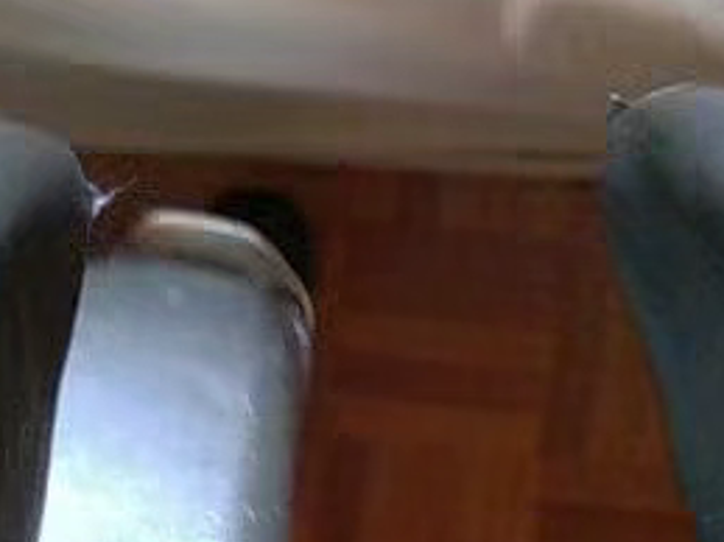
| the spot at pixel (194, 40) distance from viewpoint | 0.25 metres |
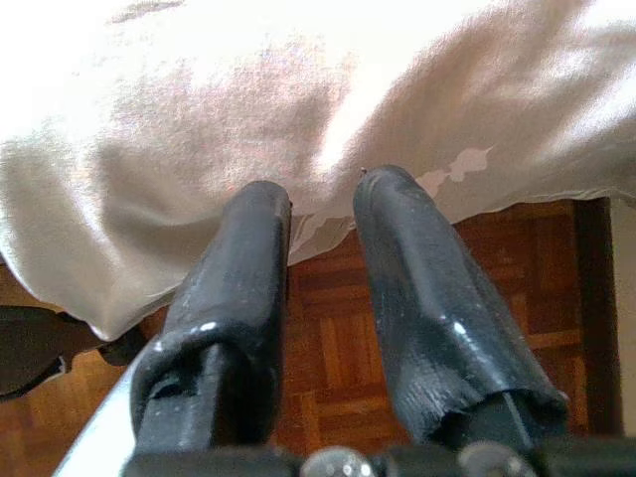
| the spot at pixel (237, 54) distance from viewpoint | 0.12 metres |
